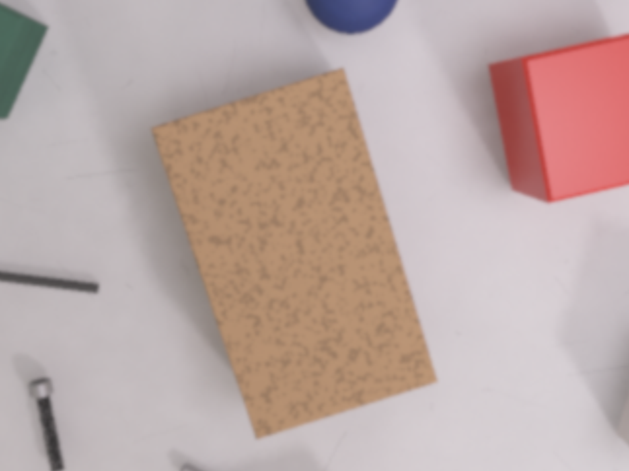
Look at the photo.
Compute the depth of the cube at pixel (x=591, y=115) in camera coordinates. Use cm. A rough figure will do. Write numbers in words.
thirty-two centimetres
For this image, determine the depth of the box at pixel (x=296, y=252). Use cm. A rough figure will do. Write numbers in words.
thirty-two centimetres
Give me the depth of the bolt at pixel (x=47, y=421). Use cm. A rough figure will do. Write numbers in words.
thirty-seven centimetres
